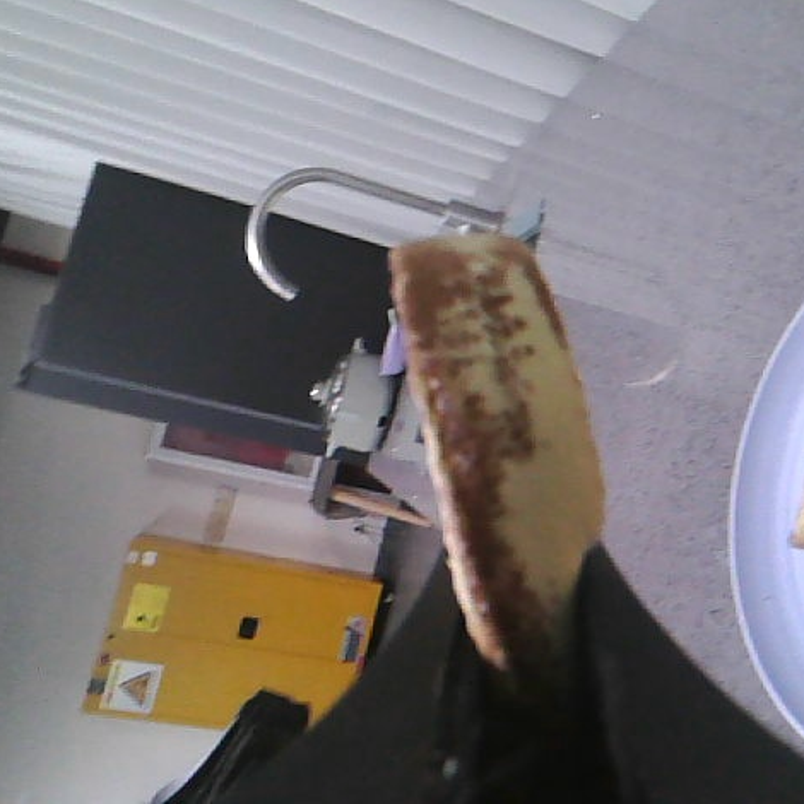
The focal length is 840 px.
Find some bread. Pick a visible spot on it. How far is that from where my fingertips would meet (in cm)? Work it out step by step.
Where the fingertips would meet: at (529, 604), depth ~ 11.7 cm
Bread: at (491, 375), depth ~ 9.2 cm
Ahead = object depth - fingertip depth = 9.2 - 11.7 = -2.5 cm
Right of the fingertips ~ -0.5 cm
Down from the fingertips ~ -3.2 cm
Total distance = sqrt(ahead**2 + right**2 + down**2) = sqrt((-2.5)**2 + (-0.5)**2 + (-3.2)**2) = 4.1 cm
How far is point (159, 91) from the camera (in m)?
1.495
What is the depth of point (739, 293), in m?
0.549
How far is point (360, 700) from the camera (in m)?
0.076
